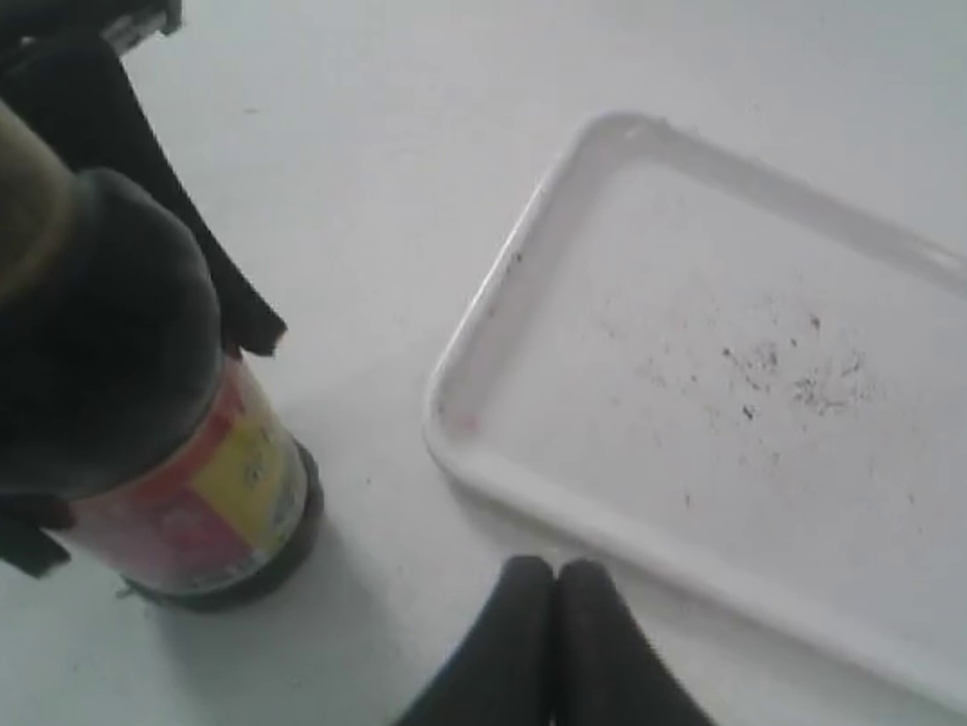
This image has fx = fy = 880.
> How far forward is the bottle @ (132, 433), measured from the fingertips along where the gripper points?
5.4 centimetres
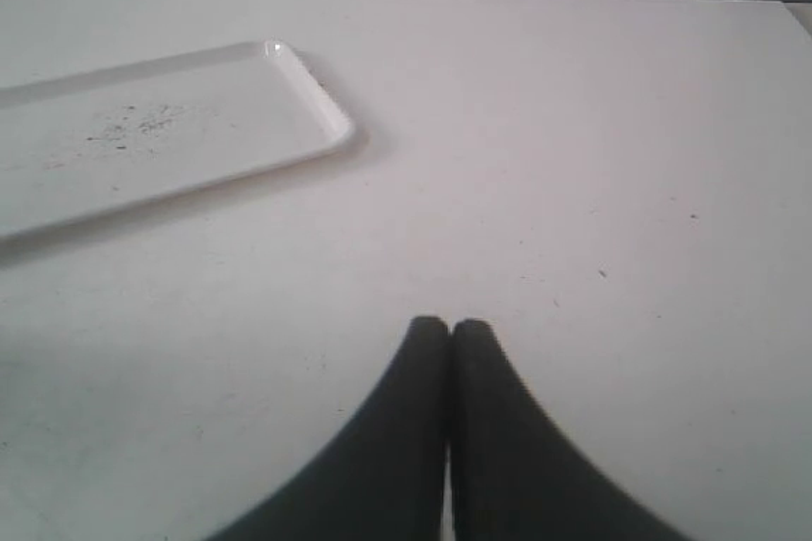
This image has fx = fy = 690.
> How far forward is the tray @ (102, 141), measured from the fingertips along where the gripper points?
36.0 centimetres
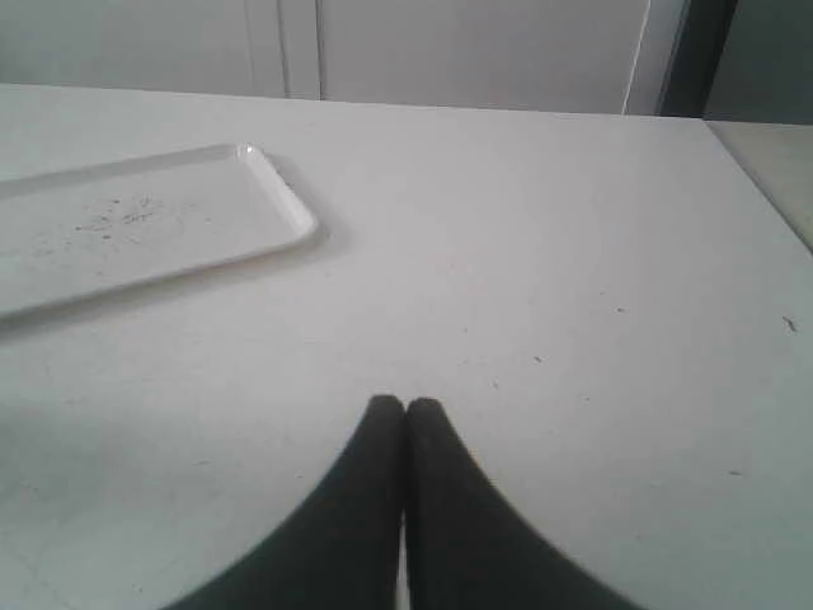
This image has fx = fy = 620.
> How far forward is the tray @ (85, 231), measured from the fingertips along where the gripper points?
36.1 centimetres
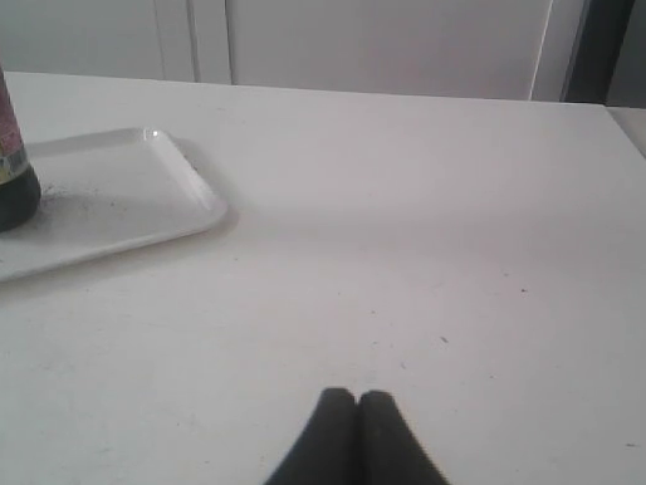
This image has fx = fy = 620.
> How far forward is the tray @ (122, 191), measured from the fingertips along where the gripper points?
39.1 centimetres
